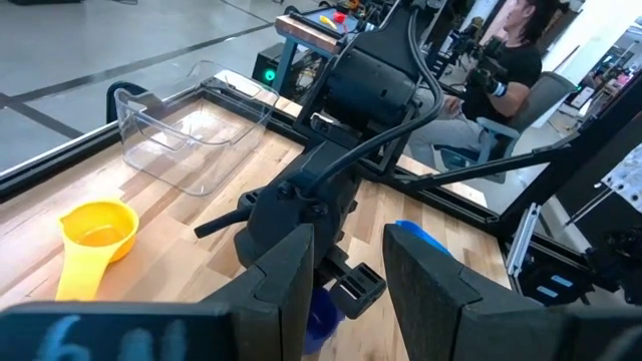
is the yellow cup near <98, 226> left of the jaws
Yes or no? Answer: yes
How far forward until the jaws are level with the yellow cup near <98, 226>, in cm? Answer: roughly 24.3 centimeters
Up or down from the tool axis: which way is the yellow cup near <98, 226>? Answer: down
